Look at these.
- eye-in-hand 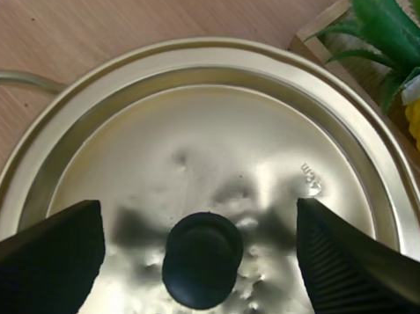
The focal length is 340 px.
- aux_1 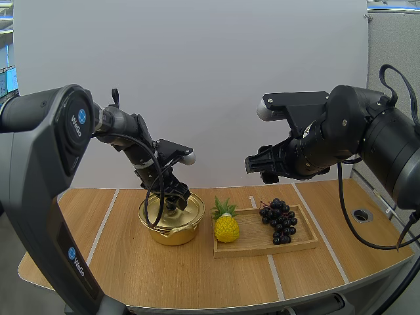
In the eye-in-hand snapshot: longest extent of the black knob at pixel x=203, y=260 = 3.4cm
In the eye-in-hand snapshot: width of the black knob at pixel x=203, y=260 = 2.3cm
